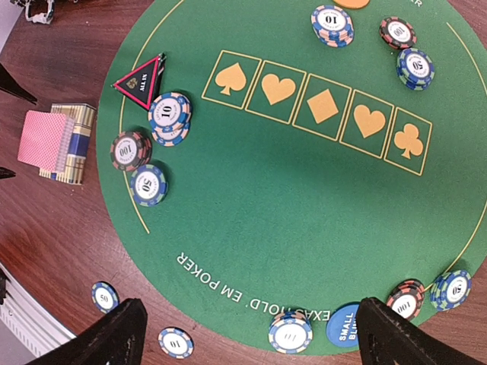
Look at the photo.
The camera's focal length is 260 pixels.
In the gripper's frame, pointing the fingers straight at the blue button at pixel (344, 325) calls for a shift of 9 cm right and 12 cm down.
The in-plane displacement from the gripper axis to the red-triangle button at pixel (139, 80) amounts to 11 cm left and 9 cm up.
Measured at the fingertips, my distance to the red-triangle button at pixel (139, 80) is 24 cm.
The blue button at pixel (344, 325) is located 17 cm from the end effector's fingertips.
